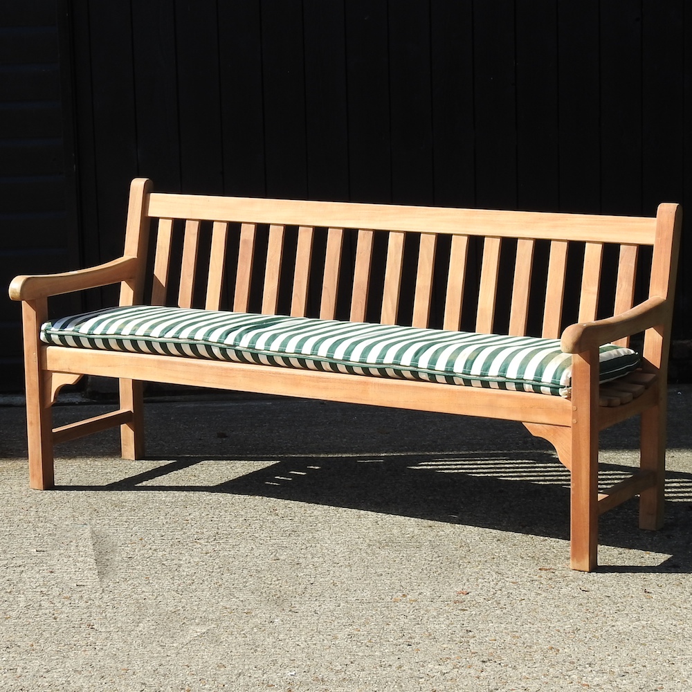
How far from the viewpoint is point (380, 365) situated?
3.29 meters

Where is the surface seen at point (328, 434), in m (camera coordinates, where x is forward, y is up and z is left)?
(4.71, -0.36, 0.07)

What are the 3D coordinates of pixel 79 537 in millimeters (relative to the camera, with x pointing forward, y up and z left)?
(3443, -574, 799)

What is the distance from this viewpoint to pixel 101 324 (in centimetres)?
381

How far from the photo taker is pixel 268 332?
357 cm

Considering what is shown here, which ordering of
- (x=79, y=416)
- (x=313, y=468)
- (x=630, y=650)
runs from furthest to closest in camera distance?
1. (x=79, y=416)
2. (x=313, y=468)
3. (x=630, y=650)

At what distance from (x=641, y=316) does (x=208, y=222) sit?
3.20 m

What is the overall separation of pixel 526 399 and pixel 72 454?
2053mm

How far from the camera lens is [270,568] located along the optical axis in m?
3.17

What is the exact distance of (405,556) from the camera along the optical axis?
3260 millimetres

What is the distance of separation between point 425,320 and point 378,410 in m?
1.38

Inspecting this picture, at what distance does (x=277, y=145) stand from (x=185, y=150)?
0.43 metres

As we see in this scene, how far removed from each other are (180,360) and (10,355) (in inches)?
87.0

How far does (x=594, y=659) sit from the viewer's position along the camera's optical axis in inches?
102

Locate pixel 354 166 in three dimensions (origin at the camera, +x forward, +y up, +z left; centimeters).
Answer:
(543, 85, -4)

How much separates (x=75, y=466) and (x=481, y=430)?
1642 mm

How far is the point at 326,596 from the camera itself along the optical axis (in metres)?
2.97

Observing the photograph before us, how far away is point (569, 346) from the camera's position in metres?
2.93

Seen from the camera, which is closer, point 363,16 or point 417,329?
point 417,329

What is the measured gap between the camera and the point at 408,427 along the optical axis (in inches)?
190

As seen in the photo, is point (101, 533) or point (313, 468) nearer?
point (101, 533)

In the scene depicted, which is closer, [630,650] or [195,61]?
[630,650]

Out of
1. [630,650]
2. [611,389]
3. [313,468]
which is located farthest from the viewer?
[313,468]
